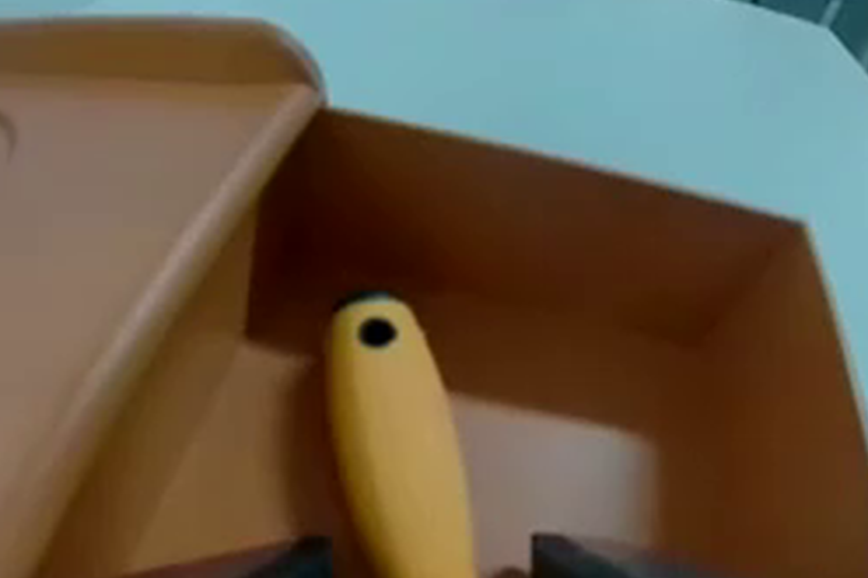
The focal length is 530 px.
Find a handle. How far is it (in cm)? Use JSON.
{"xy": [400, 474], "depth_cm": 9.7}
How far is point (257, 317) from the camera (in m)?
0.144
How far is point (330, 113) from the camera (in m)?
0.120
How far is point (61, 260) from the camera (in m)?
0.081
